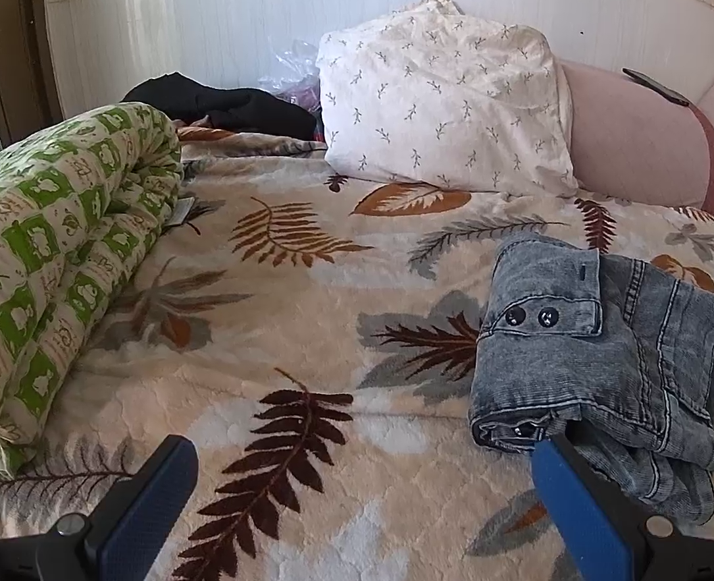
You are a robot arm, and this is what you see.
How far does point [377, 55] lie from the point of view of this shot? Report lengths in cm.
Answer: 54.5 centimetres
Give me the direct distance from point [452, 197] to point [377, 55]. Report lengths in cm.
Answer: 25.6 centimetres
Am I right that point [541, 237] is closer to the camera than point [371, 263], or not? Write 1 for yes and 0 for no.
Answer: 1
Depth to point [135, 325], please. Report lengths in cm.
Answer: 32.4 centimetres
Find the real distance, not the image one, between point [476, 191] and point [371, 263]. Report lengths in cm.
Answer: 24.1 centimetres
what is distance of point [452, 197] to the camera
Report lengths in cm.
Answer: 53.2 centimetres
